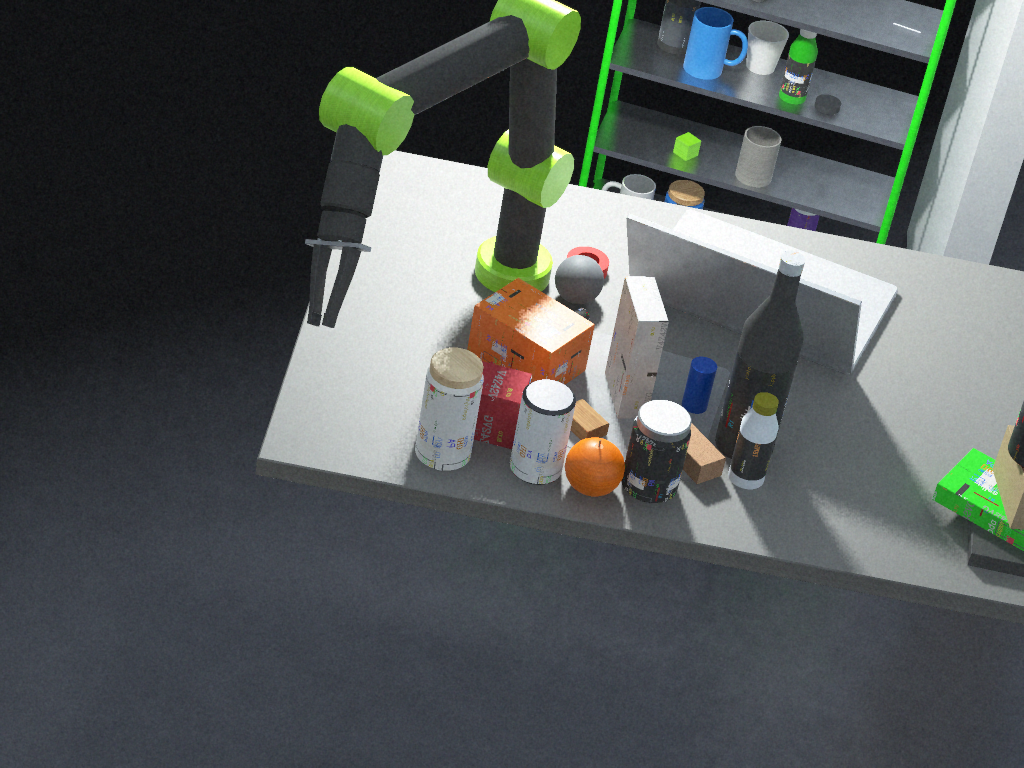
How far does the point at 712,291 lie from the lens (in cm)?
327.0

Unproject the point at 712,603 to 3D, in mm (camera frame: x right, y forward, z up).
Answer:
(325, 3999, -356)

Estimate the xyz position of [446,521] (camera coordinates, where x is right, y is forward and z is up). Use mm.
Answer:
(-108, 4061, -227)

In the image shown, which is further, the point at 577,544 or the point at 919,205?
the point at 919,205

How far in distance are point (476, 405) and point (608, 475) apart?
183mm

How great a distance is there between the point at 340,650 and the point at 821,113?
138.9cm

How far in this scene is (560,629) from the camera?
12.814 ft

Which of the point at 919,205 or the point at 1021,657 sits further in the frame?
the point at 919,205

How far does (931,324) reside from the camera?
342.0cm

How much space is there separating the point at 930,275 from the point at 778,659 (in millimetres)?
742

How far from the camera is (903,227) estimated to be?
4899mm

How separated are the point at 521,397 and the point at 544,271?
1.074 ft

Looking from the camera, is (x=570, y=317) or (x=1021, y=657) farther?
(x=1021, y=657)

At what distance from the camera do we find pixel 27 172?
463.7 centimetres

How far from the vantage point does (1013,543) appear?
3.053 m

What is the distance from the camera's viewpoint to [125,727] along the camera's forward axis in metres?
3.626

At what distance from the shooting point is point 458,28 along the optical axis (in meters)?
5.240
